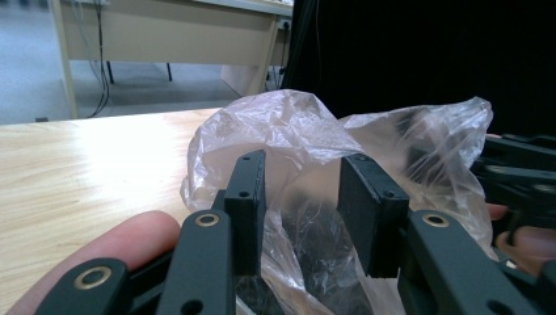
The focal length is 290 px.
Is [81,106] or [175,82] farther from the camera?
[175,82]

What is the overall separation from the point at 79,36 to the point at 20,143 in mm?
1163

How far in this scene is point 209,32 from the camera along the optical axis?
1.61 metres

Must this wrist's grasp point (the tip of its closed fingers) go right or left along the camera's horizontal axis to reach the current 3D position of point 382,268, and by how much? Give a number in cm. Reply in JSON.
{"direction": "right", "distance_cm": 2.0}

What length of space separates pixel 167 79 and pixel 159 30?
745 mm

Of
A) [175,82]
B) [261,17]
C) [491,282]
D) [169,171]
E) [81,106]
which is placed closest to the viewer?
[491,282]

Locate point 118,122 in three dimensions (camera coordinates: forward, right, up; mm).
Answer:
(477, -269, 59)

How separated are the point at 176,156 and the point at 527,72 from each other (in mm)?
796

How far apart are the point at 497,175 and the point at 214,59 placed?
5.812 ft

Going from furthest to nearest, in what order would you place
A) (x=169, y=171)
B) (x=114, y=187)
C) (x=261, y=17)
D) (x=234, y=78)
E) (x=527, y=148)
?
1. (x=234, y=78)
2. (x=261, y=17)
3. (x=169, y=171)
4. (x=114, y=187)
5. (x=527, y=148)

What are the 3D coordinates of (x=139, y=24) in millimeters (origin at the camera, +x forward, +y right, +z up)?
(1382, -678, 653)

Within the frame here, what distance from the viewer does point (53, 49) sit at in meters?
2.03

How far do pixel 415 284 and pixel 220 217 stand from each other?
0.159ft

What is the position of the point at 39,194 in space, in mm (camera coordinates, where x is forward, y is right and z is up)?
(323, -273, -43)

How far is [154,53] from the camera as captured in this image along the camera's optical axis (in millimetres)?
1499

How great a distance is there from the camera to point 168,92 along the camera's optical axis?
78.43 inches

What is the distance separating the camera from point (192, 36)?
1570 mm

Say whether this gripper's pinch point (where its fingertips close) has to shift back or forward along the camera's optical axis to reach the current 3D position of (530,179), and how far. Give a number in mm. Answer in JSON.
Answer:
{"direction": "forward", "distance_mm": 31}

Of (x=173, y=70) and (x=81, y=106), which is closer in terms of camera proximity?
(x=81, y=106)

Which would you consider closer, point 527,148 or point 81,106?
point 527,148

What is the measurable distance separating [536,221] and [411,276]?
0.378 ft

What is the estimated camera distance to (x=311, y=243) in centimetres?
15.3

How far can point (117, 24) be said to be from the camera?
52.21 inches

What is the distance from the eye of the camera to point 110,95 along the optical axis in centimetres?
177.1

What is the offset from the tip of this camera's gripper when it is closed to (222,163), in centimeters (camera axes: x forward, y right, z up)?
(3.7, -3.9, 0.4)

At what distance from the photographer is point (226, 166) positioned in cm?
15.0

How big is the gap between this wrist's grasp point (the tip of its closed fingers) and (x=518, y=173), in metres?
0.12
